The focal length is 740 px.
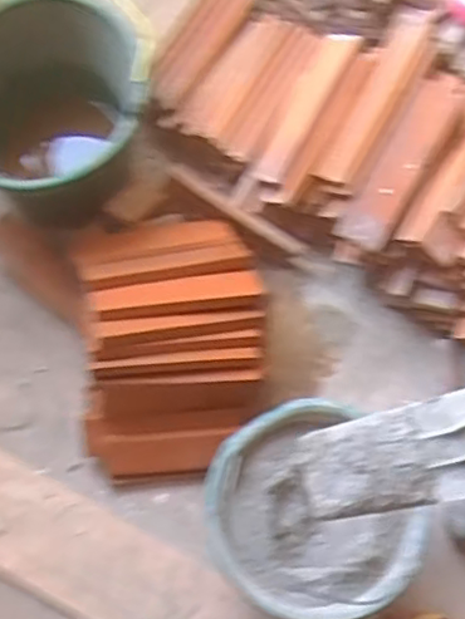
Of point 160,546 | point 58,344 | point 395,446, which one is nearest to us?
point 395,446

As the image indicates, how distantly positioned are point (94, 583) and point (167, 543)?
0.122 m

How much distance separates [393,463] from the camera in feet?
2.260

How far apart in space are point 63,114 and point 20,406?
460 millimetres

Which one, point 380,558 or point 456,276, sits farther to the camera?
point 456,276

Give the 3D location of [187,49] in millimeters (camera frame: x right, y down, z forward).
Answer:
(-73, -406, 1210)

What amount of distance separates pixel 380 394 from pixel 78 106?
647 millimetres

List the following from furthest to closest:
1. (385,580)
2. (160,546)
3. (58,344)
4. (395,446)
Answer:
(58,344) → (160,546) → (385,580) → (395,446)

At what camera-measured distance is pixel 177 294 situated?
3.297 feet

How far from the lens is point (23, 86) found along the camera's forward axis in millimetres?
1118

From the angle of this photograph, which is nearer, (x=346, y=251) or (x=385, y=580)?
(x=385, y=580)

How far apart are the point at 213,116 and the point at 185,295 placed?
0.321 metres

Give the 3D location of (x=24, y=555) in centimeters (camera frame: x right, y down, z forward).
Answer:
(-29.6, 35.1, 100.6)

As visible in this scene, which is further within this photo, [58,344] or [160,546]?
[58,344]

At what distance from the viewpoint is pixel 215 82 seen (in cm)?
118.3

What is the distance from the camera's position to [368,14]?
1.145 m

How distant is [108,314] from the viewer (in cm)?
97.7

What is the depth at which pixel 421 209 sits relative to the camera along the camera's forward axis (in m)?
1.036

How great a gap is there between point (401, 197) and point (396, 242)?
0.202ft

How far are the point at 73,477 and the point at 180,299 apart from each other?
310 mm

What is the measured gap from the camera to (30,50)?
109.2cm

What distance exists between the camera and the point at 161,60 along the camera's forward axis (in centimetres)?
119.7

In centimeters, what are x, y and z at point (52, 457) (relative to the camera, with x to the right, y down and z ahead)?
(-26.8, 22.0, 106.8)
